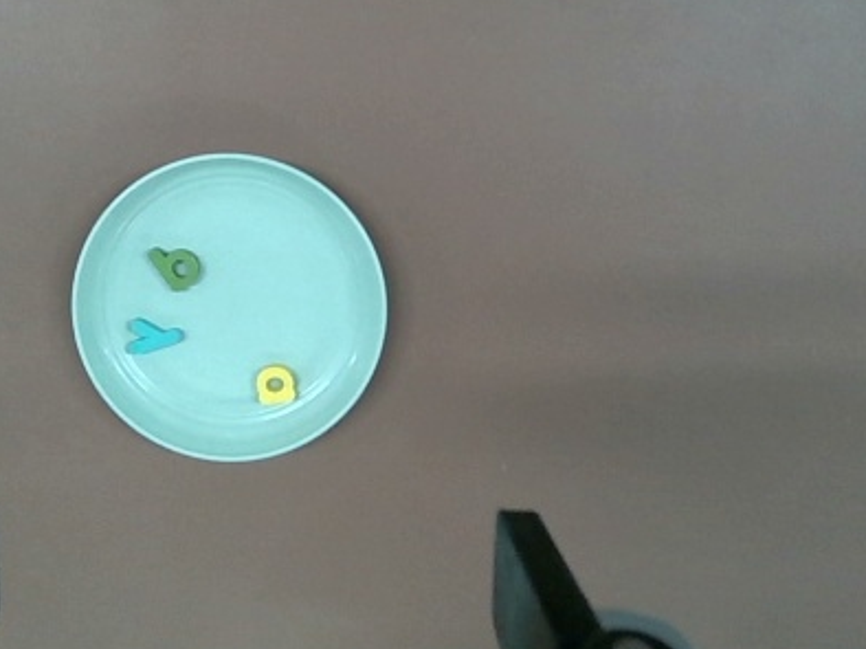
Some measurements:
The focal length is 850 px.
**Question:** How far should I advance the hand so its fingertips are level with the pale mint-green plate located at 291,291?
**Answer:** The pale mint-green plate located at 291,291: 15.3 in.

